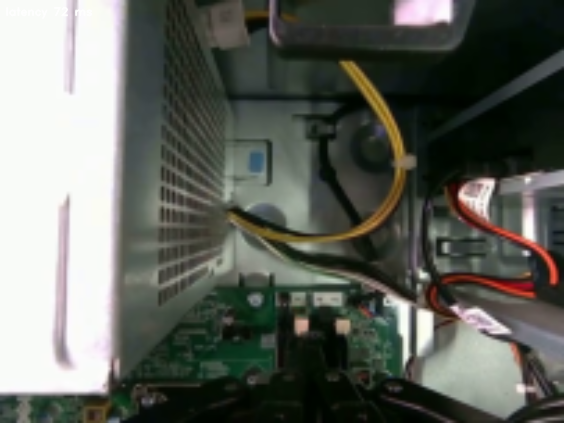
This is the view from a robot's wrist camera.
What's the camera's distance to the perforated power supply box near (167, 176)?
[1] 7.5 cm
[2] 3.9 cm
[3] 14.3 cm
1
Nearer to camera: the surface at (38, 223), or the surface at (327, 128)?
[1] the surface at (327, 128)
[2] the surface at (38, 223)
2
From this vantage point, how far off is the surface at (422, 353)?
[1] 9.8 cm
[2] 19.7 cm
2
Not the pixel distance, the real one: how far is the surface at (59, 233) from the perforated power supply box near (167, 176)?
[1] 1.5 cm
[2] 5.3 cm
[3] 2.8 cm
3
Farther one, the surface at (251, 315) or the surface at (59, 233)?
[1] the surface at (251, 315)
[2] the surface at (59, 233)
1
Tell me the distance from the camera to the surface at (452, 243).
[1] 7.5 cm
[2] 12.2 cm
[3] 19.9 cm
3
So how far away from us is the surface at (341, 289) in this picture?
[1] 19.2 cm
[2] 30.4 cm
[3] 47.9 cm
1
